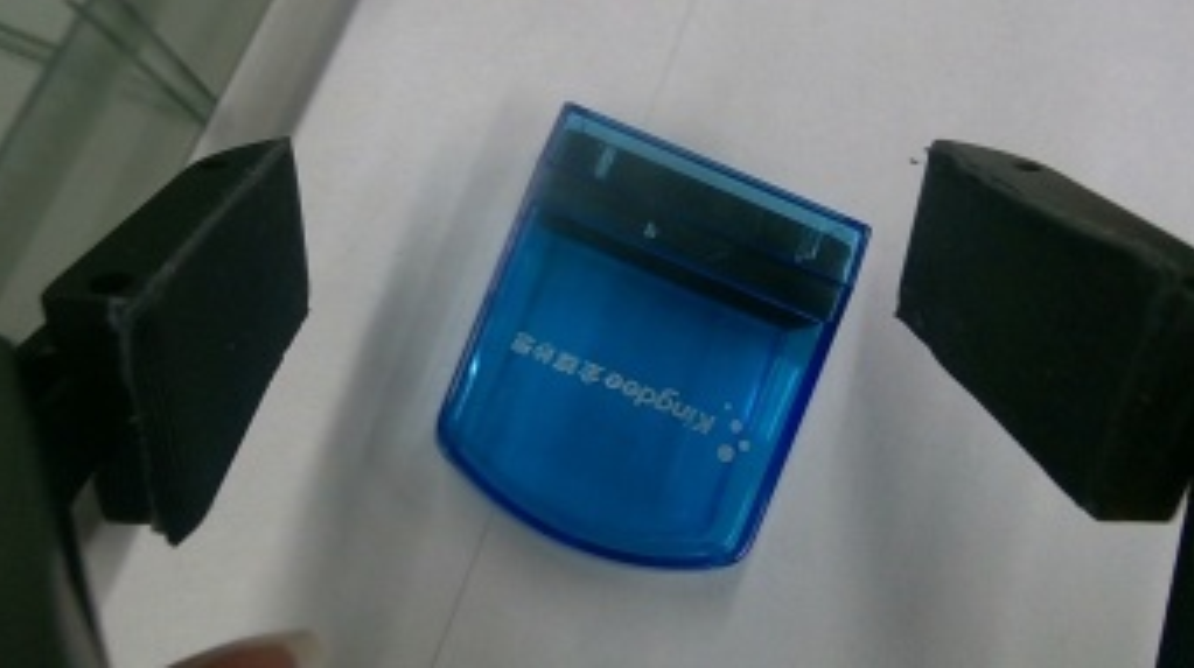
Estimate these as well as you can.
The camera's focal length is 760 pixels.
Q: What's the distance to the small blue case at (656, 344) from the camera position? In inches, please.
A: 4.3 in.
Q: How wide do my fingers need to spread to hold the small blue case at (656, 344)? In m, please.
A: Close to 0.048 m.
